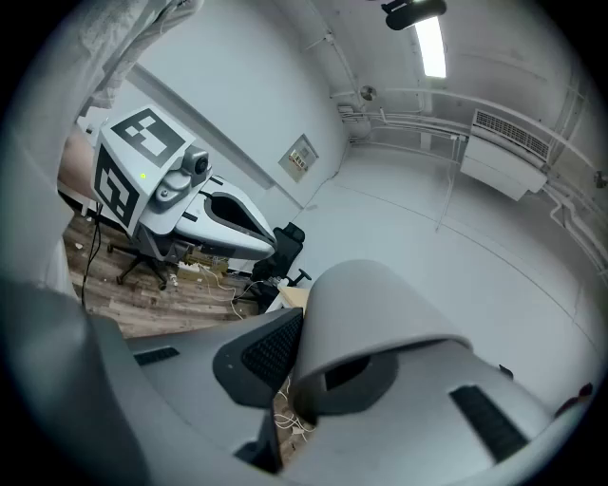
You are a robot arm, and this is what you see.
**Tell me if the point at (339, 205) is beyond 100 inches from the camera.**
No

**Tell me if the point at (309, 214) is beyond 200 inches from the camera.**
No

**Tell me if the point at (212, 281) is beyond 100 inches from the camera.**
No

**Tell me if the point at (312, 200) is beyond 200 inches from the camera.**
No

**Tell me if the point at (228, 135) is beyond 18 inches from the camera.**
Yes

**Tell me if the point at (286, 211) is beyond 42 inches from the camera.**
Yes

